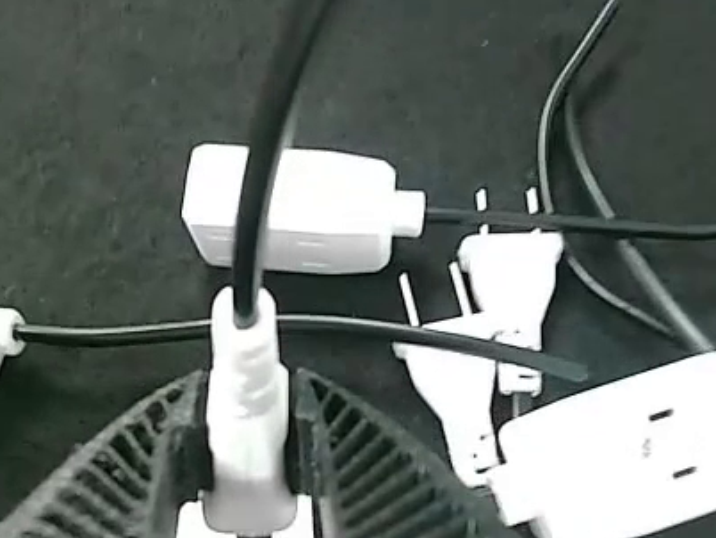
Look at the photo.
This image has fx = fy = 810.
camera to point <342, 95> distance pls ~9.3 inches
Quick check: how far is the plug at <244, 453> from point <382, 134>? ~5.0 inches
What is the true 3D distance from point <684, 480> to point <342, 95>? ~5.4 inches
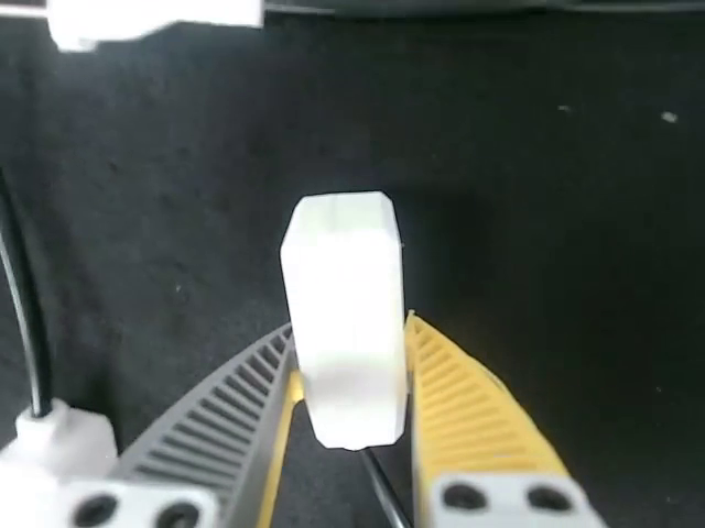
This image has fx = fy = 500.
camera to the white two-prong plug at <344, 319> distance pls ~3.8 inches
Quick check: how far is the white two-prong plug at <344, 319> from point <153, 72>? ~2.7 inches
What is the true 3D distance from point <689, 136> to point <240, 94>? ~3.9 inches
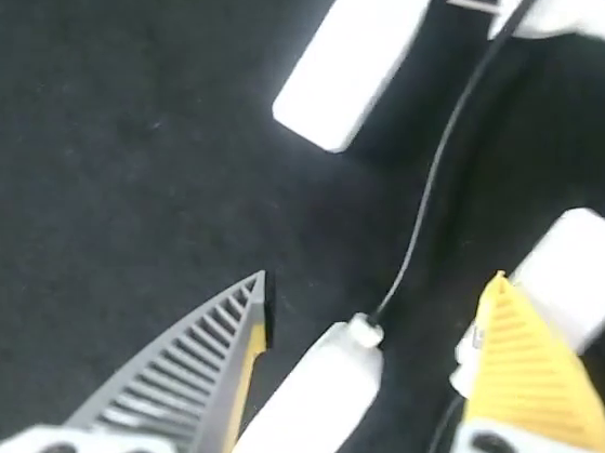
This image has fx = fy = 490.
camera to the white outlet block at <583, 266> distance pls ~4.5 inches
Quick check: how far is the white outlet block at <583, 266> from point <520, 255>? ~1.1 inches
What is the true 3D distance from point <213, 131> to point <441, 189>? ~2.9 inches
